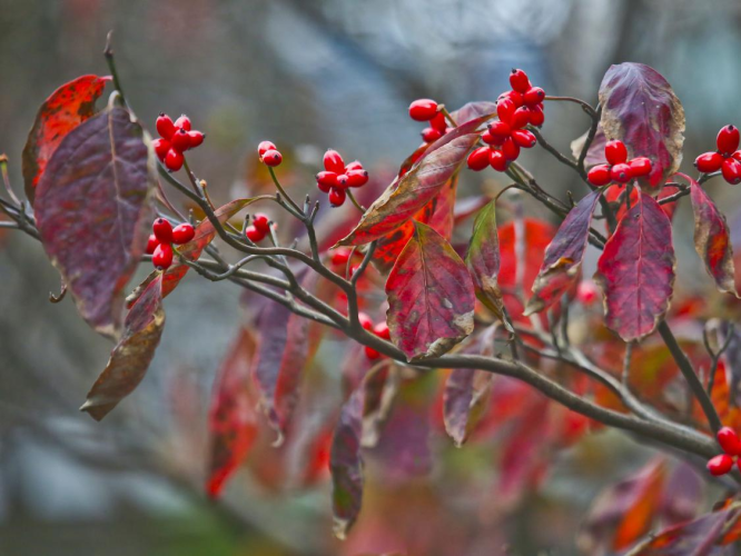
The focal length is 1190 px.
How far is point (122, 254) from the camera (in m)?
0.395
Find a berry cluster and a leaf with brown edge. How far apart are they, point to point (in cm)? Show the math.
Berry cluster: pixel (511, 125), depth ≈ 48.0 cm
Leaf with brown edge: pixel (97, 212), depth ≈ 39.9 cm
Offset in the image plane ≈ 15.0 cm
Depth offset = 48.0 − 39.9 = 8.1 cm
Straight-line distance = √(offset in the image plane² + depth offset²) = √(15.0² + 8.1²) = 17.0 cm
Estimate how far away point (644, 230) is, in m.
0.467
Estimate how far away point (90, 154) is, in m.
0.405
